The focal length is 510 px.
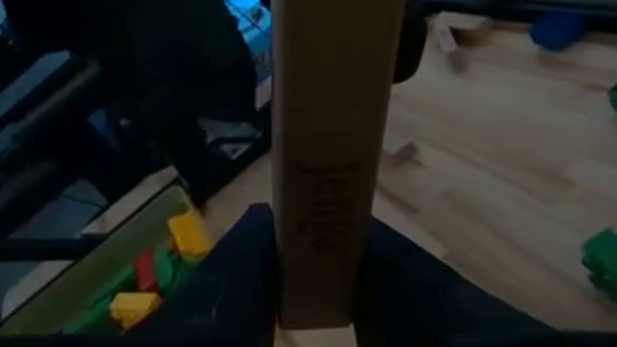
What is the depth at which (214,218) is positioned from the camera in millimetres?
601

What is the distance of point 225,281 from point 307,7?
0.039 m

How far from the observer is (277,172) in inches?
2.93

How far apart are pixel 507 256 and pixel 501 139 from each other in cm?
12.3

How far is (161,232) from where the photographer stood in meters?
0.566

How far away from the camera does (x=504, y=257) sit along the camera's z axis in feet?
1.209

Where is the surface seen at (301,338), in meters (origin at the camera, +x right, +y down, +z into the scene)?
(-0.006, 0.128, 0.407)

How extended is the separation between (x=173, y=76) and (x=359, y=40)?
0.131 ft

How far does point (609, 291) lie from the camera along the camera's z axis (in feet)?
1.003

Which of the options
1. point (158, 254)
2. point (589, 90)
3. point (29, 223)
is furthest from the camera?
point (29, 223)

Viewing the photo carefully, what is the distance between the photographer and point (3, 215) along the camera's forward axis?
874 millimetres

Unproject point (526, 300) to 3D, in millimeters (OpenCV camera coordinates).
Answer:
(136, 79, 339)

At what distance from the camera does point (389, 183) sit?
19.13 inches

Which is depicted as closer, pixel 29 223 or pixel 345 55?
pixel 345 55

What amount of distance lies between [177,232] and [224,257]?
1.504 feet

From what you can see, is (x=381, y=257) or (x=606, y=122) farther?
(x=606, y=122)

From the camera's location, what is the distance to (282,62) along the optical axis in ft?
0.209

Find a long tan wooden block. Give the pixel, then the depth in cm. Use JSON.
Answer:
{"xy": [337, 92], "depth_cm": 6.6}
